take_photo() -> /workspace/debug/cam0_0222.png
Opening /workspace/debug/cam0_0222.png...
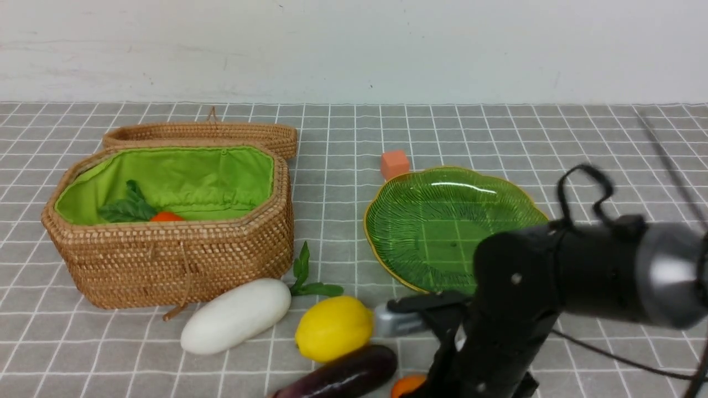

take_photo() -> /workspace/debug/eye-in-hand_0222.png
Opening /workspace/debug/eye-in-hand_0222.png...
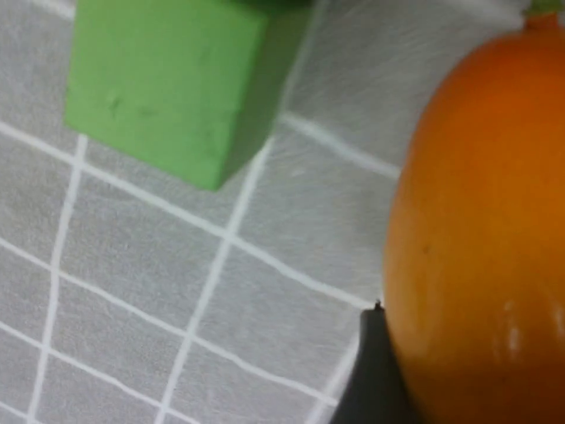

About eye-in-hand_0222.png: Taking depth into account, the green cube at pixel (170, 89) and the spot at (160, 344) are 0.11 m apart.
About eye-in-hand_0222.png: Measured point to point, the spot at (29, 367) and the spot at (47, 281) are 0.05 m apart.
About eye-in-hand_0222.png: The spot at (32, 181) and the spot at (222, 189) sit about 0.06 m from each other.
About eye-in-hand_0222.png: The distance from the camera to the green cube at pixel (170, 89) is 0.10 m.
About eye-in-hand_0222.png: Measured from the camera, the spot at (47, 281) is 0.18 m away.
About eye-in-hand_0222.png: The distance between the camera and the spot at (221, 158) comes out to 0.10 m.
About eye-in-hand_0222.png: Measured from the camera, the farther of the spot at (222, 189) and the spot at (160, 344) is the spot at (160, 344).
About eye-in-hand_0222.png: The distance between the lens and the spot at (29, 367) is 0.21 m.
